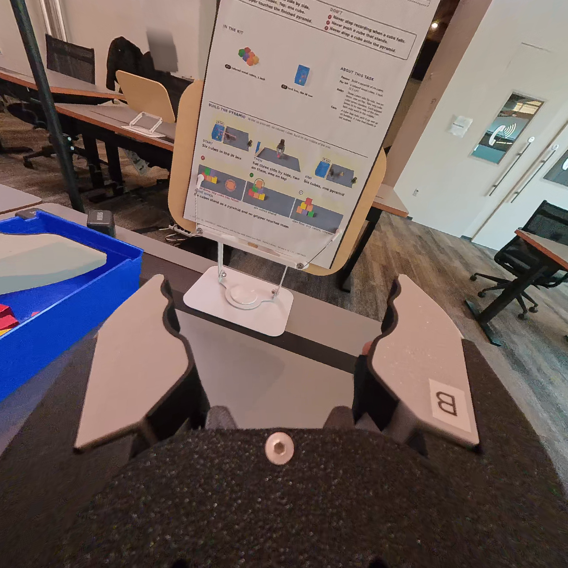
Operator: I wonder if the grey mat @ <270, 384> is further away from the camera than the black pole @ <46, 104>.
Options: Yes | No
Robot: No
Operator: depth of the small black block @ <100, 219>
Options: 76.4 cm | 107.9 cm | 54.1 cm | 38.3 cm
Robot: 54.1 cm
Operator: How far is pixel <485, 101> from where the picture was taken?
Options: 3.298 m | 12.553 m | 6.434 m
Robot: 3.298 m
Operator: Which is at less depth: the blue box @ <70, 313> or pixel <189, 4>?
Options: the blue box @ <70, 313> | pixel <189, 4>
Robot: the blue box @ <70, 313>
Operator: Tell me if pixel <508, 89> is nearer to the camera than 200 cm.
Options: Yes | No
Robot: No
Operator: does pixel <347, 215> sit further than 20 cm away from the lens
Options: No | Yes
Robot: Yes
